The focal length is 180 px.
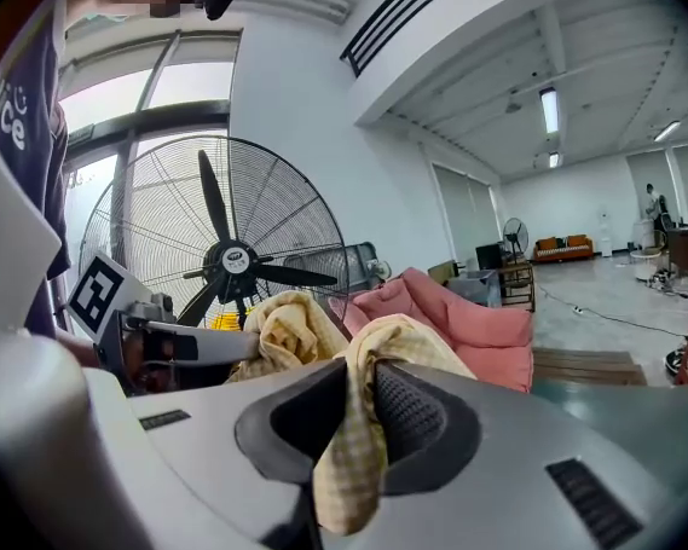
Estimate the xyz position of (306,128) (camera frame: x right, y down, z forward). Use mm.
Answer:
(-342, -1239, 1288)

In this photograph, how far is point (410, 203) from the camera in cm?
188.1

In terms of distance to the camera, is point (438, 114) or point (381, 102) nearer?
point (381, 102)

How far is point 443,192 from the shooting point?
2534 mm

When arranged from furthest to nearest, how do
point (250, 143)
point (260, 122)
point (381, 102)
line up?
point (381, 102) > point (260, 122) > point (250, 143)

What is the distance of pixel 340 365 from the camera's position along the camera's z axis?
10.1 cm

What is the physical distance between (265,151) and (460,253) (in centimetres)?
301.1

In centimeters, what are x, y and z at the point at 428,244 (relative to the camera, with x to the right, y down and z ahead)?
(99.6, -35.3, 199.8)

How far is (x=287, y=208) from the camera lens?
56.4 cm

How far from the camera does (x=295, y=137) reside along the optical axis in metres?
1.246

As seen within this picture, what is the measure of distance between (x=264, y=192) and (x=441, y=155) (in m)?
3.239

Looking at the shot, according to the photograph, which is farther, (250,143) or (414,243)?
(414,243)

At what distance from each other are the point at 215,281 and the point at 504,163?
5713mm

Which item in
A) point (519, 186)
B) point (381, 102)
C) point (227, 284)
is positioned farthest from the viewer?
point (519, 186)

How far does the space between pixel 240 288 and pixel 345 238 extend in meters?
1.058

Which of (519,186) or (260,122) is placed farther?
(519,186)

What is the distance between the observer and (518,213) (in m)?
3.552

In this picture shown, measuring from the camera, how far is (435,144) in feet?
7.098

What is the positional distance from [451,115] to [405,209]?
163.4cm

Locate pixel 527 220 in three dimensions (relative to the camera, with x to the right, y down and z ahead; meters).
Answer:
(4.857, -1.404, 3.372)

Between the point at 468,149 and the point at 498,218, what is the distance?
265.9 centimetres

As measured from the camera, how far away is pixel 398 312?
2.928 ft

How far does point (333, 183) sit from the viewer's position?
1.396m
